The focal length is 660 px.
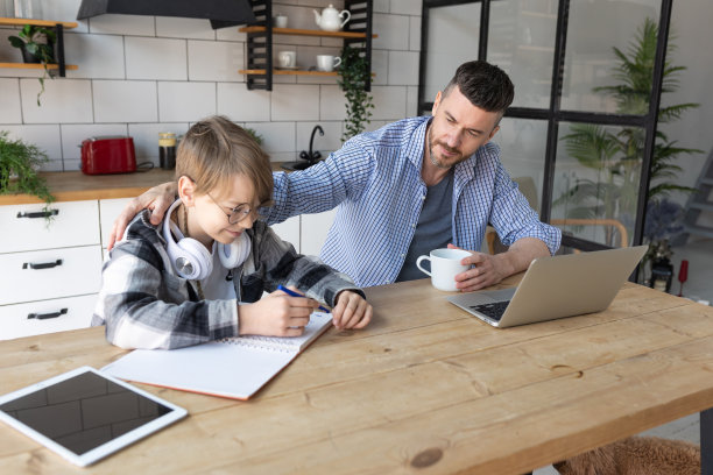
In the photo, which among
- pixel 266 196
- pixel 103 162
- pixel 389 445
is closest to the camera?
pixel 389 445

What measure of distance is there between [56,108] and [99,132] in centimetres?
21

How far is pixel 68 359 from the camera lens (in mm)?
1082

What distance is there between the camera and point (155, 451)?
820 millimetres

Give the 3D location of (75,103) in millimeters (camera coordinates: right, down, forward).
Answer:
(-1317, -630, 3098)

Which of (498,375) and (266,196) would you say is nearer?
(498,375)

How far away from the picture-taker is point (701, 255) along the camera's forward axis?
18.7 ft

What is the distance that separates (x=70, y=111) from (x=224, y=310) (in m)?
2.36

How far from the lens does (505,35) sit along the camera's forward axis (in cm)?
339

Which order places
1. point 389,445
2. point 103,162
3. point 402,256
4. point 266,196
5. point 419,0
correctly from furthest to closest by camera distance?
point 419,0, point 103,162, point 402,256, point 266,196, point 389,445

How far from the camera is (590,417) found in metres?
0.96

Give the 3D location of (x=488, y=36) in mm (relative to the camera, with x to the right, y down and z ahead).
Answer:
(699, -1062, 3498)

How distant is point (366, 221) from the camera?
1983 mm

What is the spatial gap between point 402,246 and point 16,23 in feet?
6.28

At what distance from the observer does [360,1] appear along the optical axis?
3.55 metres

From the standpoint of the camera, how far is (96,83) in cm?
312

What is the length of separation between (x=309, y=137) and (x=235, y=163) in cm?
254

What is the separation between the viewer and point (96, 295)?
9.27 feet

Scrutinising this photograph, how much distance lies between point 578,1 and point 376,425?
8.45 feet

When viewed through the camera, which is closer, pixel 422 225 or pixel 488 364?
pixel 488 364

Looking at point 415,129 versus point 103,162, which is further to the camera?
point 103,162

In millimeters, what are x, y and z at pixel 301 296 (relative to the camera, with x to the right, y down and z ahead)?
(-104, 110, 1240)

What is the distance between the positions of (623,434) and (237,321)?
64 centimetres
